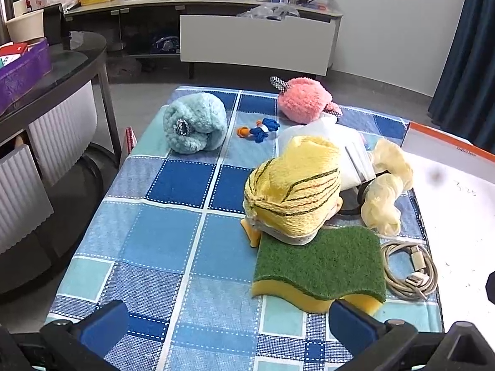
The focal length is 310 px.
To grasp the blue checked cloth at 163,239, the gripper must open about 5.7 cm.
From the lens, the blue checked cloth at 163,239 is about 26.5 cm away.
